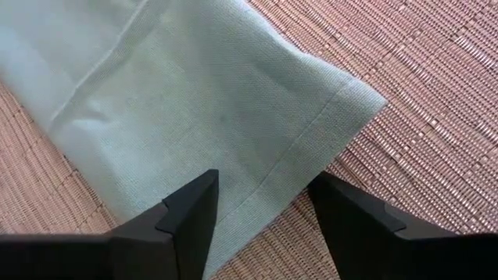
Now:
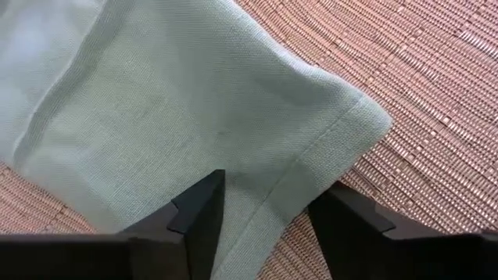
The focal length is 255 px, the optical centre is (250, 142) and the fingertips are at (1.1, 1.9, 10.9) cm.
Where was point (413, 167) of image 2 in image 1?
[398, 166]
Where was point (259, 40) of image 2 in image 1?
[260, 28]
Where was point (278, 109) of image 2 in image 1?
[274, 94]
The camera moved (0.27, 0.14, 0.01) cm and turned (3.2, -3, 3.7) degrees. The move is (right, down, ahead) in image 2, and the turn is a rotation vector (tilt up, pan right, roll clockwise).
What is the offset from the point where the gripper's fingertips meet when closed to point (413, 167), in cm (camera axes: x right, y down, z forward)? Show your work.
Same point in image 1: (398, 166)
Lens distortion: small
With the camera's turn undone = (398, 166) rotated by (-3.2, 3, -3.7) degrees = (419, 171)
Disparity in x = 419 - 413 = 6 px, too small to triangulate
Depth by eye ≈ 10.3 cm
Right of the camera = (x - centre x) · depth / focal length = (413 - 250) · 10.3 / 255 = 6.6 cm
Down from the camera = (y - centre y) · depth / focal length = (167 - 142) · 10.3 / 255 = 1.0 cm
From the fingertips = (right, down, depth) - fingertips = (6.6, 1.0, 10.3) - (1.1, 1.9, 10.9) = (5.5, -0.9, -0.6) cm
Between the fingers? no
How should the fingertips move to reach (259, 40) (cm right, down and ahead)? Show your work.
Same point in image 1: (260, 28)
Lens distortion: small
With the camera's turn undone = (260, 28) rotated by (-3.2, 3, -3.7) degrees = (266, 44)
Disparity in x = 266 - 259 = 7 px, too small to triangulate
Depth by eye ≈ 11.0 cm
Right of the camera = (x - centre x) · depth / focal length = (259 - 250) · 11.0 / 255 = 0.4 cm
Down from the camera = (y - centre y) · depth / focal length = (40 - 142) · 11.0 / 255 = -4.4 cm
From the fingertips = (right, down, depth) - fingertips = (0.4, -4.4, 11.0) - (1.1, 1.9, 10.9) = (-0.7, -6.3, 0.1) cm
Between the fingers? no
